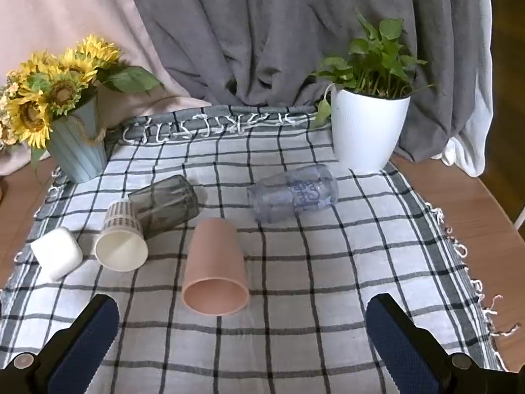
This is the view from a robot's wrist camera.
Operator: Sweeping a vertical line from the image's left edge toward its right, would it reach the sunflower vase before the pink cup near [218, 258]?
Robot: Yes
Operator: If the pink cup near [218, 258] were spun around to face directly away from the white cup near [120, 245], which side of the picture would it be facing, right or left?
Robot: Right
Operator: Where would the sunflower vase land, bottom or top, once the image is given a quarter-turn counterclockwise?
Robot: Bottom
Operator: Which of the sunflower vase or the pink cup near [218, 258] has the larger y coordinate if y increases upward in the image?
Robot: The sunflower vase
